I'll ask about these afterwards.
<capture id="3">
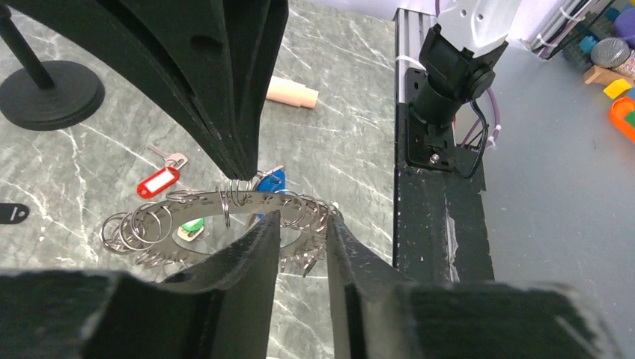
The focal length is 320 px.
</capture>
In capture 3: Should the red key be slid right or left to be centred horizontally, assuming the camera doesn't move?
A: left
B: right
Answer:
B
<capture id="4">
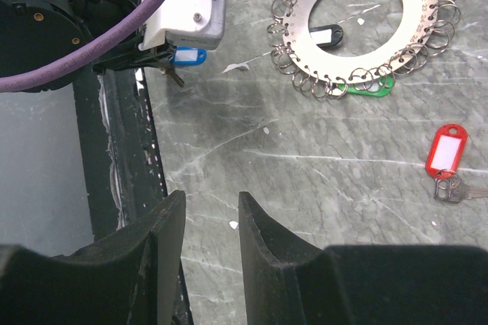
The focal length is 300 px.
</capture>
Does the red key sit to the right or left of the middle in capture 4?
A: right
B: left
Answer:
A
